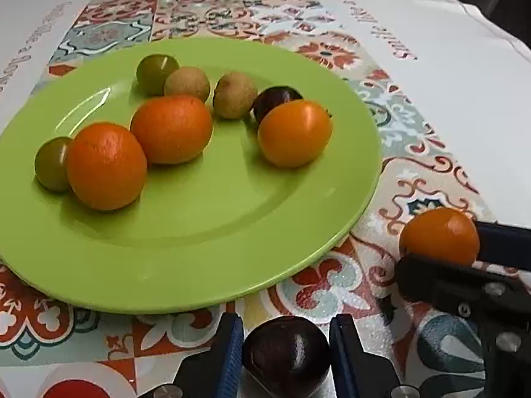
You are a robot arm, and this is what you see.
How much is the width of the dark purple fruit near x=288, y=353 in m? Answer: 0.026 m
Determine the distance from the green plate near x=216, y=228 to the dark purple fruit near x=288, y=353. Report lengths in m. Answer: 0.074 m
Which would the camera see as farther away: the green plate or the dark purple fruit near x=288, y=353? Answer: the green plate
